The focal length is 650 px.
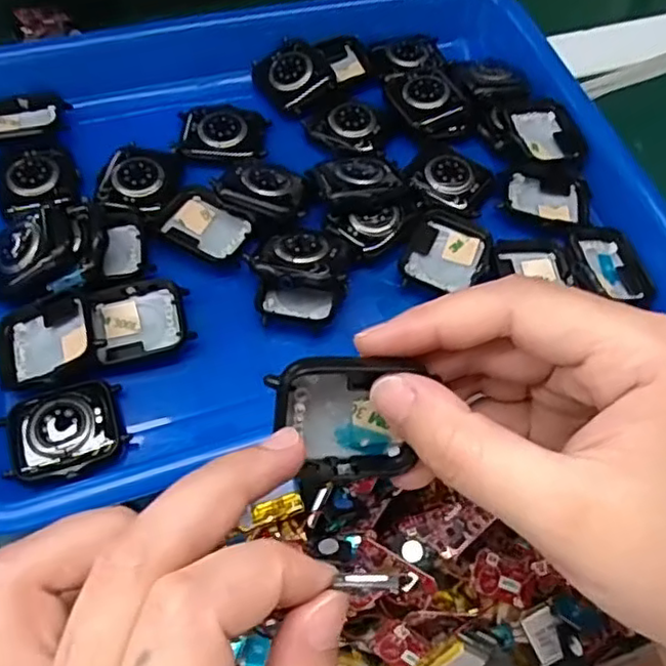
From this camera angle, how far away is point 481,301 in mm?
166

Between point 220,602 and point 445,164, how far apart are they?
0.859 ft

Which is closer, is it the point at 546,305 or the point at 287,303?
the point at 546,305

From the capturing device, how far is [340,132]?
0.34 m

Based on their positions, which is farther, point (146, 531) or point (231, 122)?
point (231, 122)

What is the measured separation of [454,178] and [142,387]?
0.591ft

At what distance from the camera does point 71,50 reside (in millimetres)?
358

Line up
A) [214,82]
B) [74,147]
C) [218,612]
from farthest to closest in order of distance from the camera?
[214,82] > [74,147] > [218,612]

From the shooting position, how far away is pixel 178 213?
12.23 inches

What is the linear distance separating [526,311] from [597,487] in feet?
0.15

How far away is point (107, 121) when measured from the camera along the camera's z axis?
1.129ft

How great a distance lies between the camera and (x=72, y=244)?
278mm

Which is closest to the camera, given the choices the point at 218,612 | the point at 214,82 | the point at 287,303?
the point at 218,612

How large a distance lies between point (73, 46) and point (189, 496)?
12.37 inches

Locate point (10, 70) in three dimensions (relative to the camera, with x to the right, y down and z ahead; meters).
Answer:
(-0.164, -0.134, 0.334)

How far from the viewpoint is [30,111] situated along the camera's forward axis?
0.34 metres

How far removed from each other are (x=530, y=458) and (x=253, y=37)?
12.82 inches

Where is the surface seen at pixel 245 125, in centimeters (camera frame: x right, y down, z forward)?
(-4.5, -10.7, 33.6)

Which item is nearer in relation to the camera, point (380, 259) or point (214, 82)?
point (380, 259)

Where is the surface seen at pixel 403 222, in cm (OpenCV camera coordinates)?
(3.4, -5.3, 31.4)

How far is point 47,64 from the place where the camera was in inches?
13.66

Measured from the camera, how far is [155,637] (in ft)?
0.37

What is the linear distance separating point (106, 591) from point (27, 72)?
12.04 inches
